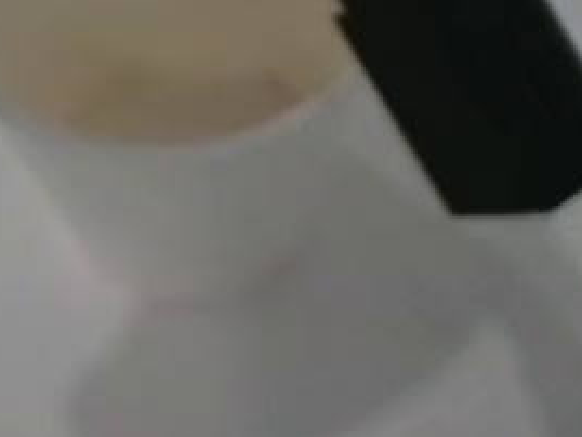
<question>Distance of the spot at pixel (496, 42) from the lens, in inches? No need to be exact.</question>
<answer>6</answer>
<question>Please determine how far apart the spot at pixel (563, 286) and the spot at pixel (139, 394) are. I need it in inches. No need to be exact.</question>
<answer>3</answer>
<question>From this vantage point, how far off is the spot at pixel (139, 394), in inches? No need to be exact.</question>
<answer>10</answer>
<question>Find the distance between the spot at pixel (418, 396) and the camera. I need it in inches. No need to be exact.</question>
<answer>10</answer>
<question>Tell me how far into the scene the spot at pixel (563, 286) sits, measured from the camera. I need it in inches. No need to be exact.</question>
<answer>11</answer>
